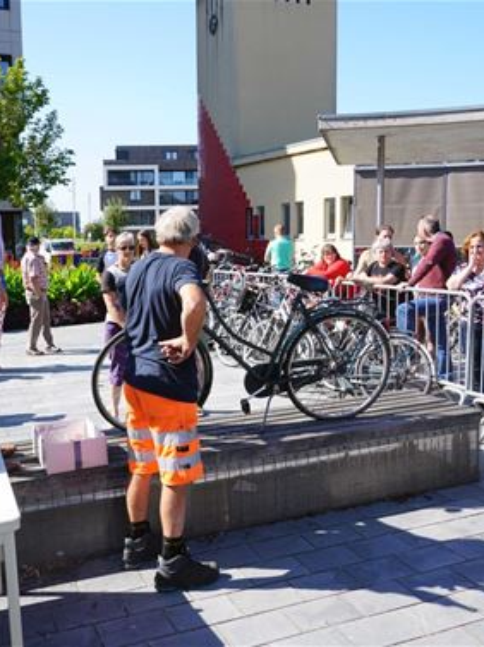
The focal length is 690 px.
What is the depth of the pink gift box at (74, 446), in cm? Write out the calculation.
Edge pixels: (33, 446), (107, 446)
True span ≈ 38.3 cm
Apparent span = 107 − 33 = 74 px
Depth = focal length × true span ÷ apparent span = 690 × 38.3 ÷ 74 = 357.1 cm
